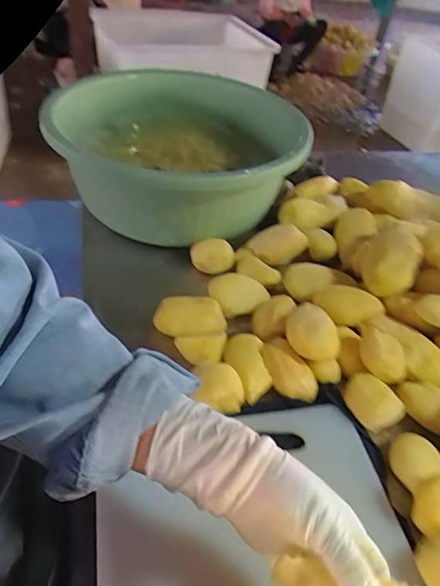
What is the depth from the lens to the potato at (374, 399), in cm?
50.9
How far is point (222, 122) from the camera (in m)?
0.660
